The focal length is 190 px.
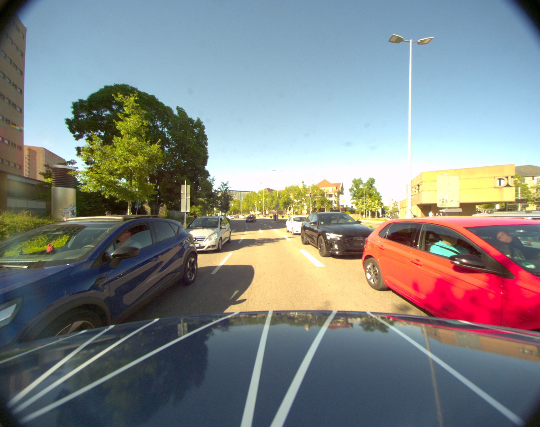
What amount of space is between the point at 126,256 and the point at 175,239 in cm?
111

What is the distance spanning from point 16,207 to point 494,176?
52185 millimetres

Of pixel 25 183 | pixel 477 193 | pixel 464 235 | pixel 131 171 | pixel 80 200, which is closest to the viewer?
pixel 464 235

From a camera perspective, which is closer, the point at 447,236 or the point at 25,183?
the point at 447,236

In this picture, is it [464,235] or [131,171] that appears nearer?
[464,235]

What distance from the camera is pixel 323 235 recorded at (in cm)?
657

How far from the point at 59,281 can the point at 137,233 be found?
1231 mm

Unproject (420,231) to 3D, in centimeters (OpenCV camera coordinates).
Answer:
(223, 23, 283)

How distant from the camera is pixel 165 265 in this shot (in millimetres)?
3447

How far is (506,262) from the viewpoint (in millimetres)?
2510

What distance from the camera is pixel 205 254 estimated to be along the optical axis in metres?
7.81

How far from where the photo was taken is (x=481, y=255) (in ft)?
6.58

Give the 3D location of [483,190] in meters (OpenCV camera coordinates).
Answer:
(28.04, -3.33, 25.05)

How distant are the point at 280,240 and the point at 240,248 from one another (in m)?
3.05

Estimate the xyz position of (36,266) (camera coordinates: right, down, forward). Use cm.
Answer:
(-290, 63, 235)

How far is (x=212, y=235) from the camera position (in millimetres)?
8181

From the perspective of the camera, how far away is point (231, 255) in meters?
8.18

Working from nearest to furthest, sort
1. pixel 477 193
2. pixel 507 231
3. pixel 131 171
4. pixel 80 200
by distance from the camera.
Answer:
pixel 507 231 → pixel 131 171 → pixel 80 200 → pixel 477 193

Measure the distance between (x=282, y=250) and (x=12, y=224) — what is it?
1212cm

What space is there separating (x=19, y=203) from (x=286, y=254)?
82.6ft

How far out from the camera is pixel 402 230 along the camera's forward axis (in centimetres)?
325

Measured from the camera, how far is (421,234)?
2.81 metres

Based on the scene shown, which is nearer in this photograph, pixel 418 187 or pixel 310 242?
pixel 310 242
